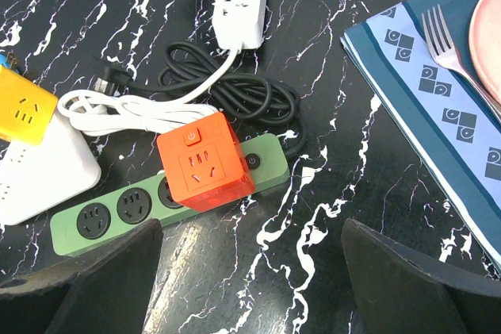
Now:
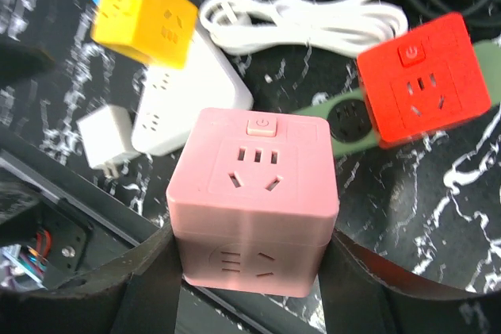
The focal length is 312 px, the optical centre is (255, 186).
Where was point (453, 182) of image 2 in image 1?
[263, 240]
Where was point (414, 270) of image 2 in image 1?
[238, 322]
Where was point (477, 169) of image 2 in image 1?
[279, 228]
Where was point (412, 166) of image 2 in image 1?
[233, 228]
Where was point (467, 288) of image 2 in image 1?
[279, 333]
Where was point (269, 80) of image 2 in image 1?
[122, 157]
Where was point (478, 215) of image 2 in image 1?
[283, 267]
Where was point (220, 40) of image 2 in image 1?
[75, 124]
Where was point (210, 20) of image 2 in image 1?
[68, 108]
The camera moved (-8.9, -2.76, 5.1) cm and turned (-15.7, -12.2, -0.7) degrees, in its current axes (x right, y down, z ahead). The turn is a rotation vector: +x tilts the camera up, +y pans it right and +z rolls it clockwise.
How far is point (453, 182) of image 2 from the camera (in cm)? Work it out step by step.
Same point in image 1: (263, 240)
Lens distortion: small
With the camera's turn undone = (263, 240) rotated by (15.7, 12.2, 0.7) degrees = (331, 154)
Shift in x = 331 - 453 = -122 px
Pixels from centre = 331 - 255 = 76 px
Depth = (focal length × move right - pixels from centre × move ahead) / shift = (312 × (-8.9) - 76 × 5.1) / (-122) = (-2776.8 - 387.6) / (-122) = -3164.4 / (-122) = 25.9 cm
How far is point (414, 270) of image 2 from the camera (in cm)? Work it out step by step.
Same point in image 1: (238, 322)
Lens distortion: small
With the camera's turn undone = (238, 322) rotated by (15.7, 12.2, 0.7) degrees = (303, 230)
Shift in x = 303 - 414 = -111 px
Pixels from centre = 303 - 255 = 48 px
Depth = (focal length × move right - pixels from centre × move ahead) / shift = (312 × (-8.9) - 48 × 5.1) / (-111) = (-2776.8 - 244.8) / (-111) = -3021.6 / (-111) = 27.2 cm
